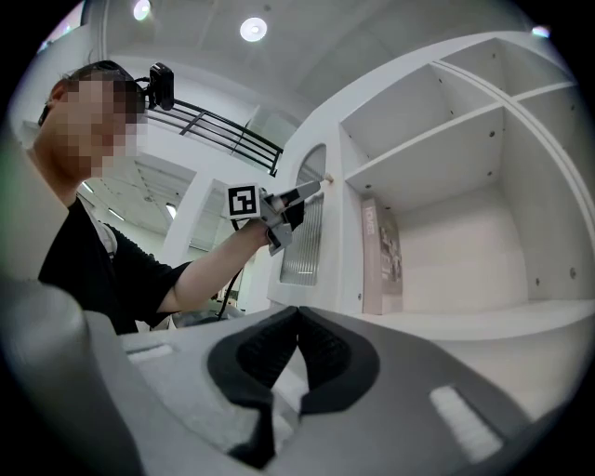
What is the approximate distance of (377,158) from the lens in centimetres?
25.9

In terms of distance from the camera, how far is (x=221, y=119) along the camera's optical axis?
1827mm

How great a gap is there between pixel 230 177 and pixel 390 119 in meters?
1.75

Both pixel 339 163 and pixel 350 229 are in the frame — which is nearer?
pixel 350 229

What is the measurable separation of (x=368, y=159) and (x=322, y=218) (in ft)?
1.32

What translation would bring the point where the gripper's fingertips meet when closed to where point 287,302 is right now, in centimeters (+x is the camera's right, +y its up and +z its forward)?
(-1.9, -12.1, 24.3)

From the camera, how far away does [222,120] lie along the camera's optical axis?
1842 millimetres

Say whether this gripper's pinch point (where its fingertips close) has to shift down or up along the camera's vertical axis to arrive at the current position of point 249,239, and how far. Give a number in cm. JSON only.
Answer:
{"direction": "up", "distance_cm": 4.8}

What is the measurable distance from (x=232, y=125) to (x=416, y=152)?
2826mm

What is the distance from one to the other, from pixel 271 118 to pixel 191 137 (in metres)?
2.36

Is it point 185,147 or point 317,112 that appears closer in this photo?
point 185,147

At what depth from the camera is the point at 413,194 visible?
0.32m

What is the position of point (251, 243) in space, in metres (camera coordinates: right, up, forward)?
(-0.095, -0.013, 0.279)

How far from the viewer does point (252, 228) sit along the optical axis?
27.7 centimetres

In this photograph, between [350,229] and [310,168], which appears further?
[310,168]

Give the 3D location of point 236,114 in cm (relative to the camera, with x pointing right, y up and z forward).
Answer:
(-130.2, 260.8, 228.8)

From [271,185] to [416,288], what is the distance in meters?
1.97

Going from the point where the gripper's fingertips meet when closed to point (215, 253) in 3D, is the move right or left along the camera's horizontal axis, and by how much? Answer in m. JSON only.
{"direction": "left", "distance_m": 0.164}

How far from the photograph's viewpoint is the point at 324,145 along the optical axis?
1.534ft

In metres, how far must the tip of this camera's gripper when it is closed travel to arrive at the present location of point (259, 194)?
0.20

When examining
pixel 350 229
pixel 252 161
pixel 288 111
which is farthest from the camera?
pixel 288 111

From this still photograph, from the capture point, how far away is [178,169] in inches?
52.25

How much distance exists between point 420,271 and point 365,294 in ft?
0.67

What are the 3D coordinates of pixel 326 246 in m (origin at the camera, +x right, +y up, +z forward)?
(0.063, -0.022, 0.299)

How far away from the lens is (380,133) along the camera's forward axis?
17.12 inches

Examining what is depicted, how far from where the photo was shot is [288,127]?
3245mm

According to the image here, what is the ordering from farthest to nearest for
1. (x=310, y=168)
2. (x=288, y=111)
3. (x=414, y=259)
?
(x=288, y=111)
(x=310, y=168)
(x=414, y=259)
